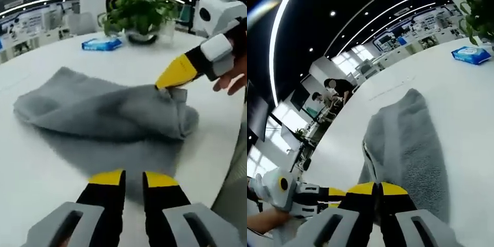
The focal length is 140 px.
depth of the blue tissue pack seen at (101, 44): 51.2 cm
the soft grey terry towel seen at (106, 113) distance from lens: 17.7 cm
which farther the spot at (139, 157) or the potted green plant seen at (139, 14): The potted green plant seen at (139, 14)
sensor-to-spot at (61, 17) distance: 229.3 cm
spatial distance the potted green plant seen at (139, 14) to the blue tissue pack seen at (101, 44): 21.6 cm
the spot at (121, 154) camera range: 17.3 cm
